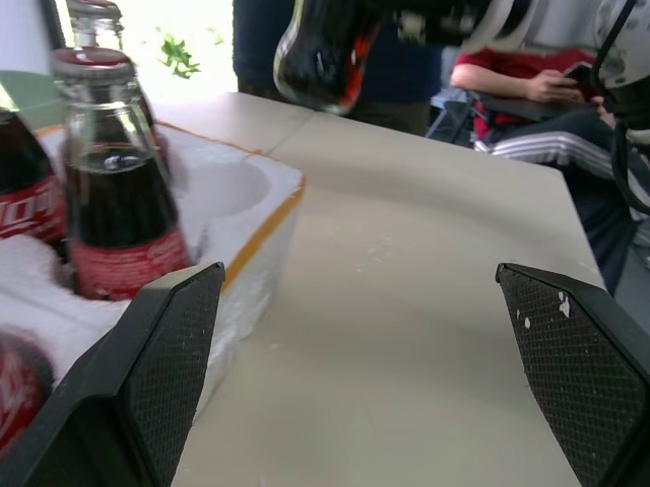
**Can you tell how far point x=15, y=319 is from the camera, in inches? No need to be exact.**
I'd estimate 6 inches.

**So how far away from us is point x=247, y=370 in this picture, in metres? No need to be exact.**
Roughly 0.25 metres.

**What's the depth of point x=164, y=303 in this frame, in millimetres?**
Somewhere near 72 millimetres.

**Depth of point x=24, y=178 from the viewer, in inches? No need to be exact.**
Somewhere near 8 inches.

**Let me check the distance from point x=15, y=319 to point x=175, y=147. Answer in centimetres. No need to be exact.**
Approximately 16 centimetres.

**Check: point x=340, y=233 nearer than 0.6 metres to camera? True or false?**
true

